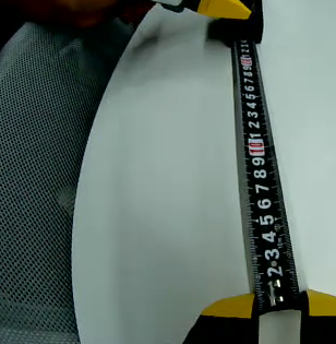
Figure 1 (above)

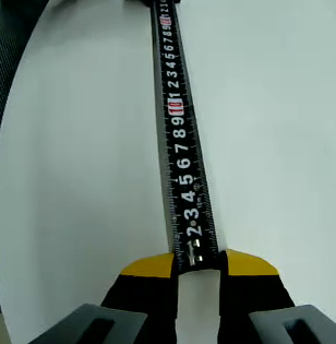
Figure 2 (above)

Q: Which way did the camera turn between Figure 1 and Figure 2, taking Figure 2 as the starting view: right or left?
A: left
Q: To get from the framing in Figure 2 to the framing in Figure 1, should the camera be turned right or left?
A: left
